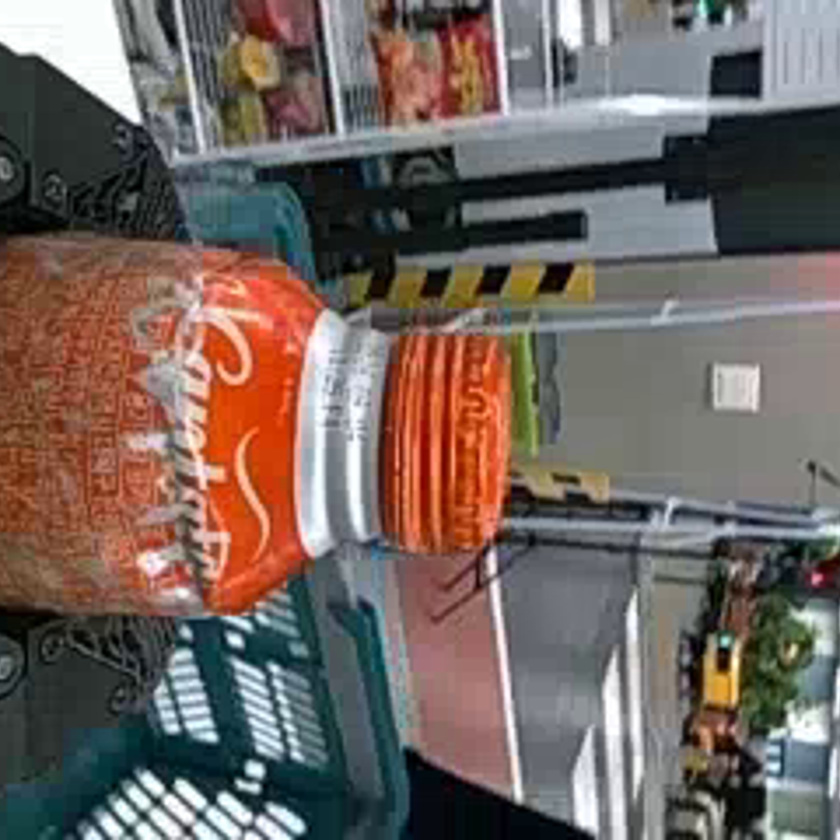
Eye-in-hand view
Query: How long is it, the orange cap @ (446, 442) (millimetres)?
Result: Looks like 40 mm.
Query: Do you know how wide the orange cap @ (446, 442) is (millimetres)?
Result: It's about 24 mm across.
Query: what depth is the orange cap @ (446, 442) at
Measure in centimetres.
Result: Around 13.5 cm.
